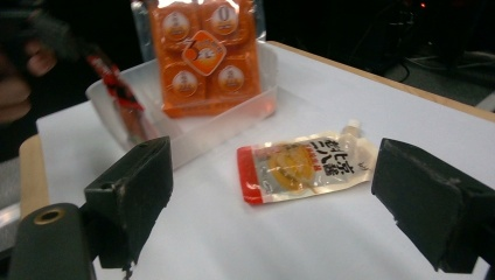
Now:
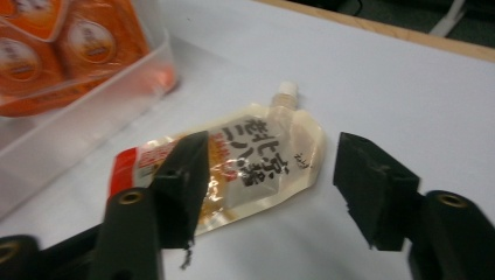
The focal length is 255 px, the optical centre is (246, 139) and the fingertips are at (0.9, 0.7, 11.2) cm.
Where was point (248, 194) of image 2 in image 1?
[327, 180]
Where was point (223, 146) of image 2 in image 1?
[312, 151]
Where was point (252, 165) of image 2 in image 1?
[331, 164]
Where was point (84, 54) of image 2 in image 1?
[224, 85]
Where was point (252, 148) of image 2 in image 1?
[331, 155]
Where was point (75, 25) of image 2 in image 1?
[225, 68]
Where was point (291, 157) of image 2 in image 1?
[355, 164]
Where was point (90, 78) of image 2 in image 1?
[220, 100]
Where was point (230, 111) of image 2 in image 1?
[312, 133]
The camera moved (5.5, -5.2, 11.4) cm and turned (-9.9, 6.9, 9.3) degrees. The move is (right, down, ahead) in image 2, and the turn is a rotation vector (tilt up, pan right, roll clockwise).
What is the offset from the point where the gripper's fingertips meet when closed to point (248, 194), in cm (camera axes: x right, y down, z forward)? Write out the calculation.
In image 1: (327, 180)
Lens distortion: small
Corrected for the turn = (327, 180) rotated by (9.9, -6.9, -9.3) degrees = (296, 125)
Disparity in y = 125 - 194 = -69 px
Pixels from centre = 125 - 139 = -14 px
Depth = (focal length * move down - pixels from centre * move ahead) / disparity = (255 * (-5.2) - (-14) * 11.4) / (-69) = (-1326 - (-159.6)) / (-69) = -1166.4 / (-69) = 16.9 cm
Right of the camera = (x - centre x) * depth / focal length = (248 - 246) * 16.9 / 255 = 0.1 cm
Down from the camera = (y - centre y) * depth / focal length = (194 - 139) * 16.9 / 255 = 3.6 cm
Offset = (right, down, depth) - fingertips = (0.1, 3.6, 16.9) - (0.9, 0.7, 11.2) = (-0.8, 2.9, 5.7) cm
Between the fingers? no
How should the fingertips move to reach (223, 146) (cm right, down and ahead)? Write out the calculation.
In image 1: (312, 151)
Lens distortion: small
Corrected for the turn = (312, 151) rotated by (9.9, -6.9, -9.3) degrees = (278, 99)
Disparity in x = 278 - 223 = 55 px
Pixels from centre = 278 - 246 = 32 px
Depth = (focal length * move right - pixels from centre * move ahead) / disparity = (255 * 5.5 - 32 * 11.4) / 55 = (1402.5 - 364.8) / 55 = 1037.7 / 55 = 18.9 cm
Right of the camera = (x - centre x) * depth / focal length = (223 - 246) * 18.9 / 255 = -1.7 cm
Down from the camera = (y - centre y) * depth / focal length = (146 - 139) * 18.9 / 255 = 0.5 cm
Offset = (right, down, depth) - fingertips = (-1.7, 0.5, 18.9) - (0.9, 0.7, 11.2) = (-2.6, -0.2, 7.7) cm
Between the fingers? no
